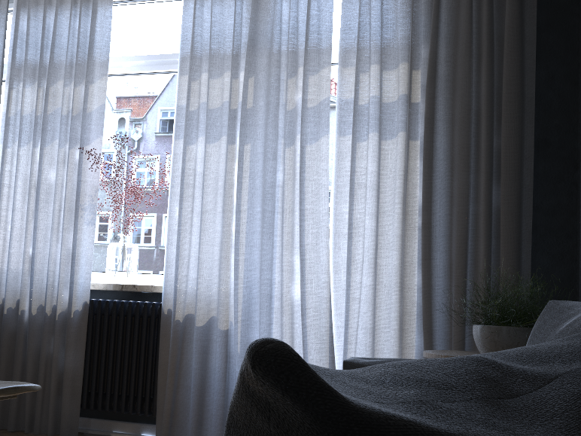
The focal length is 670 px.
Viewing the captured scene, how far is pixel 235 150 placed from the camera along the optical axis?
347 centimetres

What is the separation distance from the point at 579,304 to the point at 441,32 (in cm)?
200

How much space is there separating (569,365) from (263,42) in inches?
126

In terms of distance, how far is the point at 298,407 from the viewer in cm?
37

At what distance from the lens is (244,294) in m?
3.33

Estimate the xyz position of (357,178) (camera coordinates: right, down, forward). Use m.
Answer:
(0.33, -0.19, 3.28)

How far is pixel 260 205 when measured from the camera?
11.3 feet

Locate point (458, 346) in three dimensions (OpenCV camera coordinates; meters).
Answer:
(0.77, 0.59, 3.05)

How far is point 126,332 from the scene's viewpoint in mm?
3586

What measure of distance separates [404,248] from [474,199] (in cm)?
40

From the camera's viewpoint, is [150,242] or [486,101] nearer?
[486,101]

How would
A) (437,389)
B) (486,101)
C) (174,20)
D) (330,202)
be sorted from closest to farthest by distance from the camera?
(437,389)
(486,101)
(330,202)
(174,20)

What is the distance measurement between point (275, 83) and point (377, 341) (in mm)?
1401

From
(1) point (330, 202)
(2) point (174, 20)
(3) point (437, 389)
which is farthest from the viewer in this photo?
(2) point (174, 20)

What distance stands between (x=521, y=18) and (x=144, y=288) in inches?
93.0

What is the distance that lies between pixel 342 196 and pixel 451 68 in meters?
0.81

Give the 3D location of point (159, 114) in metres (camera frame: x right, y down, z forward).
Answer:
(-0.80, -0.63, 4.09)

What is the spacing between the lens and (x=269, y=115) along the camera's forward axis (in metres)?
3.44

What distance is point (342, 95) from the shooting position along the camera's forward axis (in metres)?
3.41

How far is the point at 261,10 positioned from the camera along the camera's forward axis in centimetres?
359

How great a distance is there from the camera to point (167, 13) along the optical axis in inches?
165

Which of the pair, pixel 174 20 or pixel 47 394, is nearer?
pixel 47 394
